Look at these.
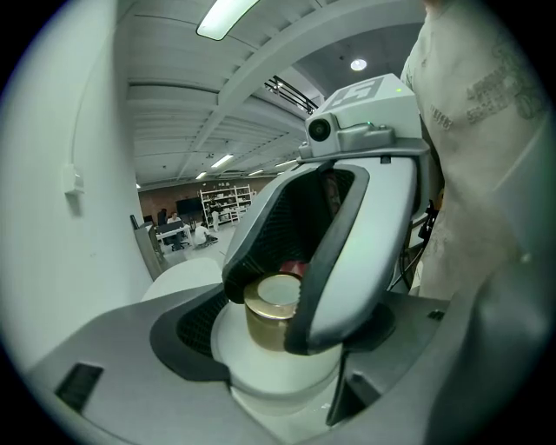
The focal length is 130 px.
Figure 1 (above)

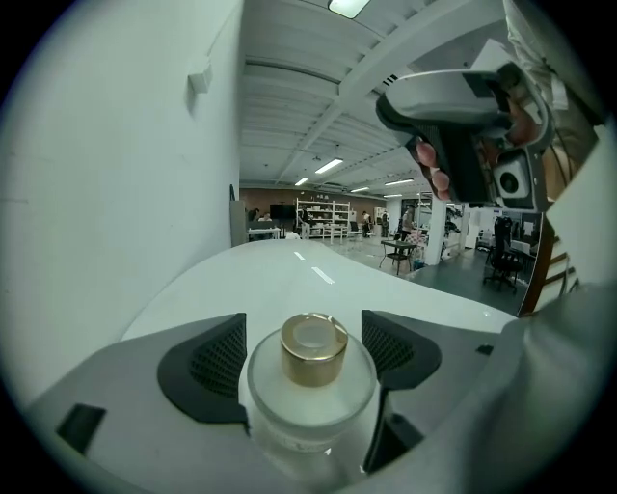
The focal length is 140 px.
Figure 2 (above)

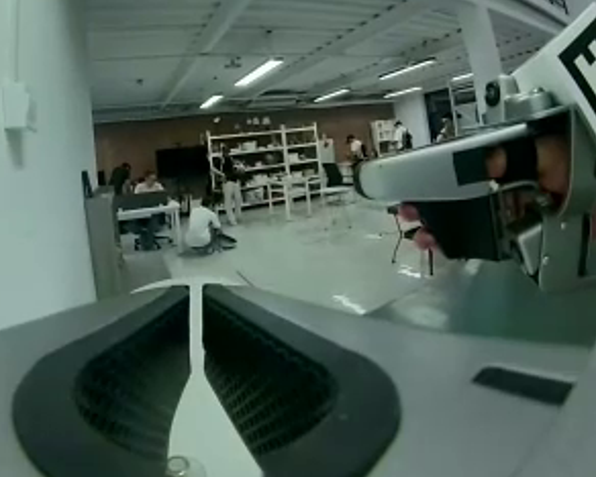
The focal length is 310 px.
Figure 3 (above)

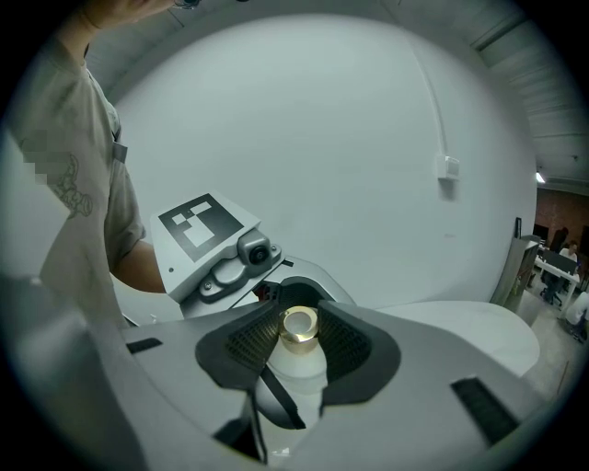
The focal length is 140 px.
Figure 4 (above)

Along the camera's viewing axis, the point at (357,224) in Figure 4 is 0.42 m out.
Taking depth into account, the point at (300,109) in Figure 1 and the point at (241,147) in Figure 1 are 1.98 m apart.
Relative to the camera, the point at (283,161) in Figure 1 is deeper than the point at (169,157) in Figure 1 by 2.13 m.
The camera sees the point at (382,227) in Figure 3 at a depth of 5.03 m.
